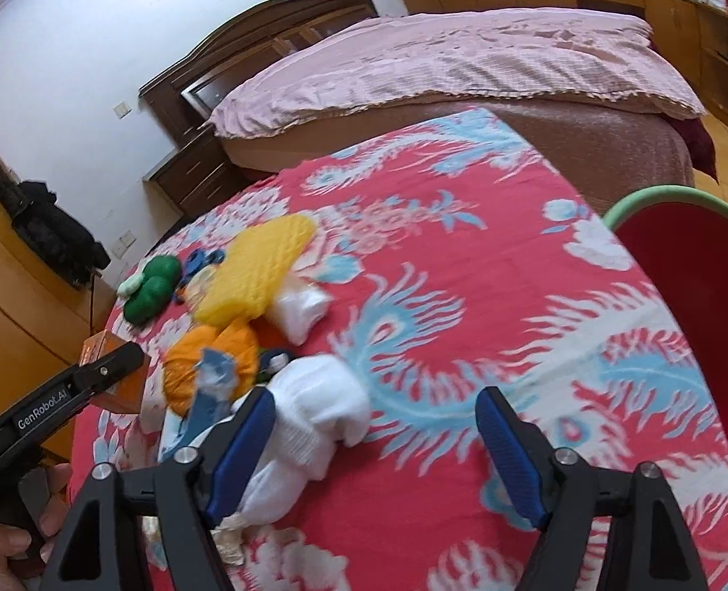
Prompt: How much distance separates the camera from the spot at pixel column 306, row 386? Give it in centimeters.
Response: 12.9cm

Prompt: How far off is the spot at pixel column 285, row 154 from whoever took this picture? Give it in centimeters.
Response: 119.7cm

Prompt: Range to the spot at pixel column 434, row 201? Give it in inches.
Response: 9.0in

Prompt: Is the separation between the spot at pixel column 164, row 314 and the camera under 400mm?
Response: yep

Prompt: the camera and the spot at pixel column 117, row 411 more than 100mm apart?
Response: yep

